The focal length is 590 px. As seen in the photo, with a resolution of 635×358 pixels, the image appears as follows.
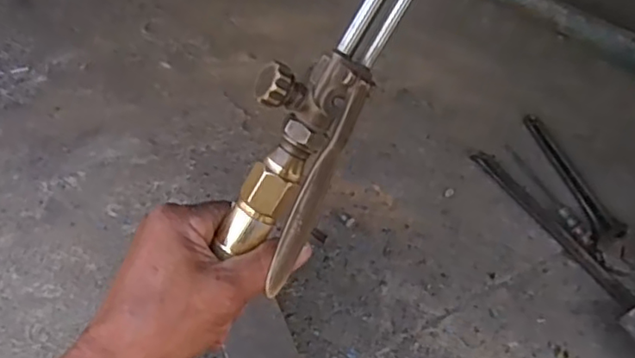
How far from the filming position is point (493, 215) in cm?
108.2

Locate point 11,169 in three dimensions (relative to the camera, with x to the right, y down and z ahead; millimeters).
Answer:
(-557, -17, 1029)

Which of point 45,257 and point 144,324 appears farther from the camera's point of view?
point 45,257

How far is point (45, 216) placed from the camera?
97.3 cm

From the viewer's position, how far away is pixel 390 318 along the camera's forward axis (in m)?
0.93

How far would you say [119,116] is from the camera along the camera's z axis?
1.13 meters

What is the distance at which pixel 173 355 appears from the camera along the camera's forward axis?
0.975 feet

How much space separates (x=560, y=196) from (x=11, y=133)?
1019mm

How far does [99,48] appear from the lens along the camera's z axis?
1.25 metres

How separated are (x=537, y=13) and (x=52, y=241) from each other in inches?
44.60

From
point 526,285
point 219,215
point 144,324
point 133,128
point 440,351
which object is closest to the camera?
point 144,324

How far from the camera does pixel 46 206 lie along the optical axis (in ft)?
3.23

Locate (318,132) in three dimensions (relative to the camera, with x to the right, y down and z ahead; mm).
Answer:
(-1, -23, 315)

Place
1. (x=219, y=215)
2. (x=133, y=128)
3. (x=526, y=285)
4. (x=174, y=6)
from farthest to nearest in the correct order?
(x=174, y=6) → (x=133, y=128) → (x=526, y=285) → (x=219, y=215)

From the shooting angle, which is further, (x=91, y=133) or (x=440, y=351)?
(x=91, y=133)

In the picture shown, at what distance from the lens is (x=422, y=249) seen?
1.02 meters

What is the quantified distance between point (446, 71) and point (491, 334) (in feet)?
2.02

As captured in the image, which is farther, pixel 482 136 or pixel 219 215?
pixel 482 136

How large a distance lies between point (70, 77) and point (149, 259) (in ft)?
3.30

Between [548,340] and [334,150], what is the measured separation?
0.77m

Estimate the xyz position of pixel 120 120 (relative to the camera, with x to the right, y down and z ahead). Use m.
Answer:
(-0.382, -0.110, 1.121)

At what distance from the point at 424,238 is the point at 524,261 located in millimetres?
168

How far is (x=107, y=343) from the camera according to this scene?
0.968 feet
